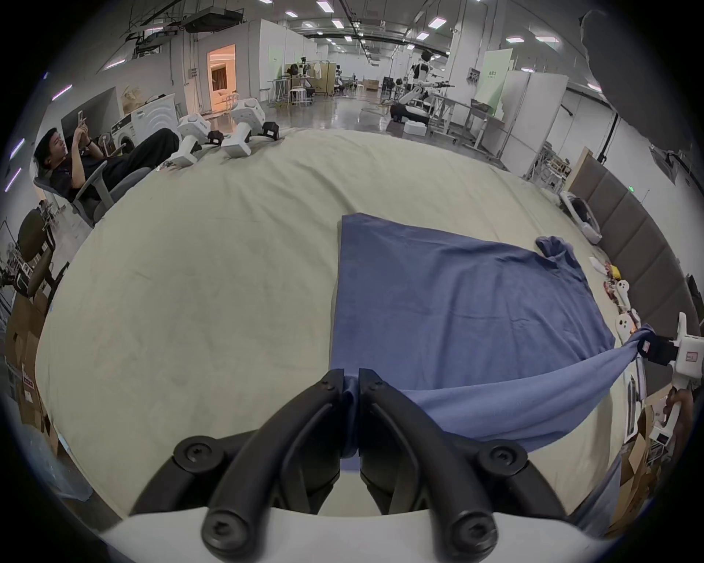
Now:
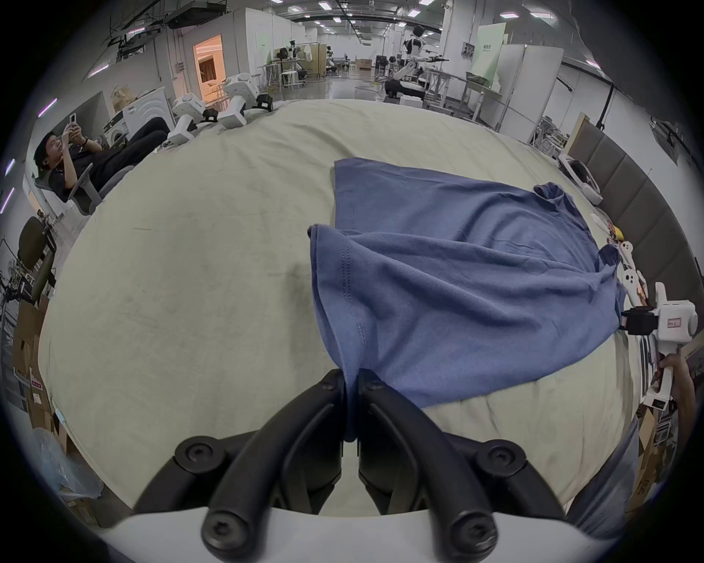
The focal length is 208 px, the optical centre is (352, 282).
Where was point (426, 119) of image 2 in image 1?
[431, 159]
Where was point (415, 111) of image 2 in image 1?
[420, 148]
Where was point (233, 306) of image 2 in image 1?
[239, 387]
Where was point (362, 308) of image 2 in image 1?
hidden
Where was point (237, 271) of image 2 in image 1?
[241, 351]
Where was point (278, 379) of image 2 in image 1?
hidden
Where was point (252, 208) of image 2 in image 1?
[253, 276]
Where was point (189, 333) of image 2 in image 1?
[198, 405]
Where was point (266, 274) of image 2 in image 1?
[270, 358]
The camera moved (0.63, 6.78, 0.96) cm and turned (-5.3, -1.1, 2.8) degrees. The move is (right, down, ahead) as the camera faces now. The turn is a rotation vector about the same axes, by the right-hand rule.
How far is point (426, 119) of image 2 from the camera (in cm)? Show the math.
In image 1: (431, 159)
Lens distortion: too large to triangulate
Depth by eye ≈ 50.8 cm
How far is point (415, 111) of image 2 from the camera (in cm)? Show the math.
In image 1: (420, 148)
Lens distortion: too large to triangulate
Depth by eye ≈ 56.5 cm
